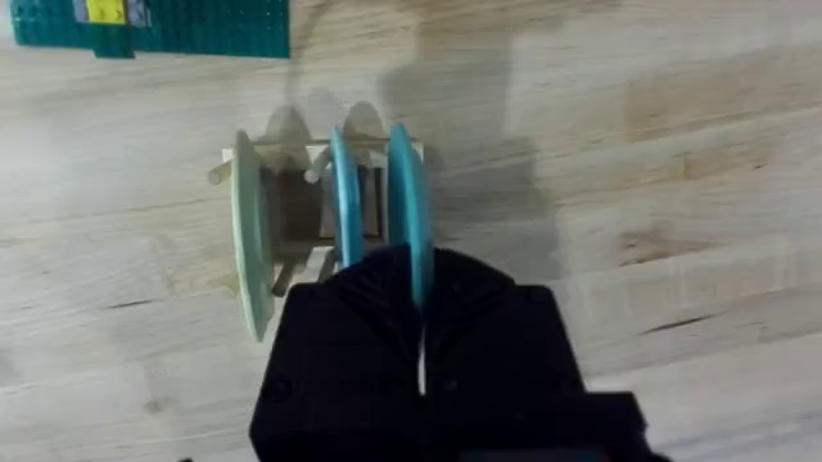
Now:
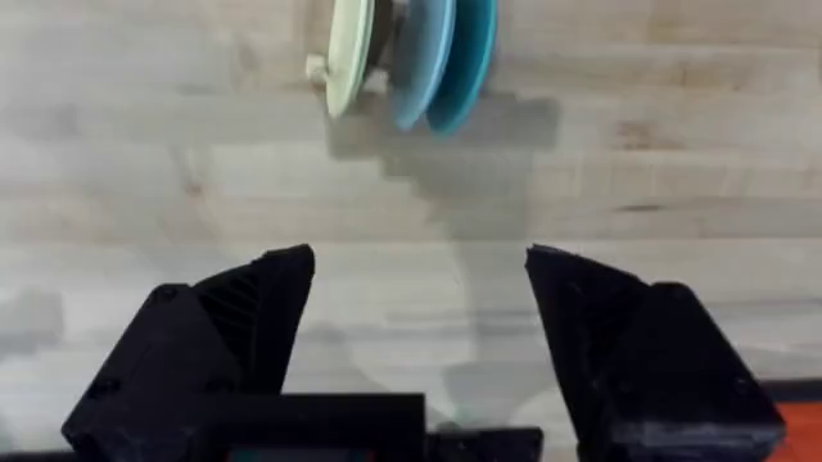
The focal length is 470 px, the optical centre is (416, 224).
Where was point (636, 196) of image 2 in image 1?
[668, 311]
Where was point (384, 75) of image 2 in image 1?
[328, 249]
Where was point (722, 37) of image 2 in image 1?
[723, 115]
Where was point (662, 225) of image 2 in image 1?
[710, 336]
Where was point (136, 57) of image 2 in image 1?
[62, 285]
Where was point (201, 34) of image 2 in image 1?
[123, 247]
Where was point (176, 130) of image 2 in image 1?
[119, 349]
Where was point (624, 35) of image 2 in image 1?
[600, 140]
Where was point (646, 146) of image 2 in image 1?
[664, 254]
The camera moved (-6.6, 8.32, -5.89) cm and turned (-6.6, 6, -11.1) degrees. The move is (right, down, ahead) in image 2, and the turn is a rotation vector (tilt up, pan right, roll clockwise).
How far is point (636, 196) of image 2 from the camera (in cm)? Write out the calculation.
Same point in image 1: (668, 311)
Lens distortion: small
With the camera's turn undone = (668, 311) rotated by (6.6, -6, 11.1) degrees = (589, 293)
Disparity in y = 293 - 196 = 97 px
Pixels from centre = 293 - 224 = 69 px
Depth = (focal length × move down - pixels from centre × move ahead) / disparity = (470 × 8.32 - 69 × (-5.89)) / 97 = (3910.4 - (-406.41)) / 97 = 4316.81 / 97 = 44.5 cm
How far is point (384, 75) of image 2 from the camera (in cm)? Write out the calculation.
Same point in image 1: (328, 249)
Lens distortion: small
With the camera's turn undone = (328, 249) rotated by (6.6, -6, 11.1) degrees = (278, 172)
Disparity in x = 278 - 384 = -106 px
Pixels from centre = 278 - 416 = -138 px
Depth = (focal length × move right - pixels from centre × move ahead) / disparity = (470 × (-6.6) - (-138) × (-5.89)) / (-106) = (-3102 - 812.82) / (-106) = -3914.82 / (-106) = 36.9 cm
